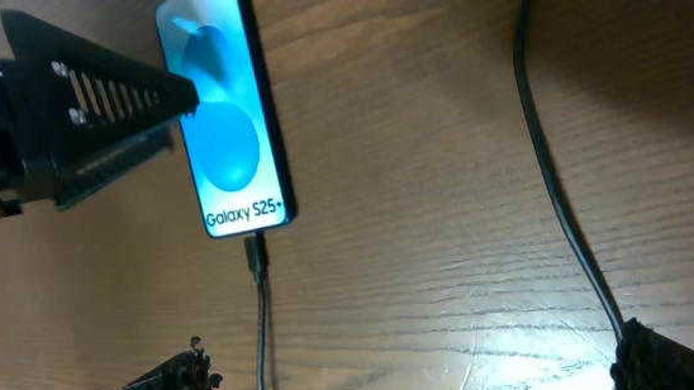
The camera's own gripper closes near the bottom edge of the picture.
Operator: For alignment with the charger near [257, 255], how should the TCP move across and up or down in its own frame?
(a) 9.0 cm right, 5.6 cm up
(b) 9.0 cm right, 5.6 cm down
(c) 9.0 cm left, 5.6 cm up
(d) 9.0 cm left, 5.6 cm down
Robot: (d) 9.0 cm left, 5.6 cm down
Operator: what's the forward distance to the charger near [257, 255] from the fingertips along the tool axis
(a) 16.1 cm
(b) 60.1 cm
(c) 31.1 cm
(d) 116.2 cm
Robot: (a) 16.1 cm
